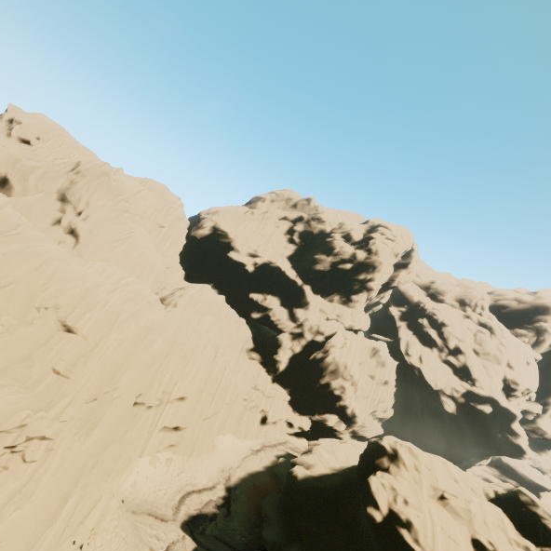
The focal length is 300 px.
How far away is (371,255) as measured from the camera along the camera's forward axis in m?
49.0

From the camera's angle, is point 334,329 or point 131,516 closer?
point 131,516

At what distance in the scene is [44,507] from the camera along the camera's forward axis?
614 inches

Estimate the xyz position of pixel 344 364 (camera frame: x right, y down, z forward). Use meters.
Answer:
(9.93, 12.83, 42.91)

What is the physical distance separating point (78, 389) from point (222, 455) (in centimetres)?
1753

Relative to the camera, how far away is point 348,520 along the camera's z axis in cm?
1955

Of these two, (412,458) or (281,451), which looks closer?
(412,458)

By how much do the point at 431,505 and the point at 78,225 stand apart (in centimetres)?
3819

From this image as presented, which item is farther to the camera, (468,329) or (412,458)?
(468,329)

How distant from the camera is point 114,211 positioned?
1437 inches

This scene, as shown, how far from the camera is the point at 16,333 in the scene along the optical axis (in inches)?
703

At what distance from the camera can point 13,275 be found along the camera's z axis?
60.2 ft

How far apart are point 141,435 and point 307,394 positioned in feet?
85.3

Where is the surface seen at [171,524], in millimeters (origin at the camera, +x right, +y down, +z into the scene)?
(-6981, 16718, 19484)

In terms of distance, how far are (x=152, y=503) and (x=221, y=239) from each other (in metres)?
38.8

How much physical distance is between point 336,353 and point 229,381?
660 inches

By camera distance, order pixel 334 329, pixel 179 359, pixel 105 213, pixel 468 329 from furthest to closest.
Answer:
1. pixel 468 329
2. pixel 334 329
3. pixel 105 213
4. pixel 179 359

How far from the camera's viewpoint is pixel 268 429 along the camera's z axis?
38.9 meters

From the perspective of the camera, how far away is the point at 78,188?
1346 inches

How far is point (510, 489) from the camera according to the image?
61.6ft

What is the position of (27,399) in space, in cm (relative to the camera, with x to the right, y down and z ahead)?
(-1357, 680, 1580)

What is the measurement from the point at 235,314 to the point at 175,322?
16.5 meters

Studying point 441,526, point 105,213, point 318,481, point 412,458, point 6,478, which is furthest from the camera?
point 105,213
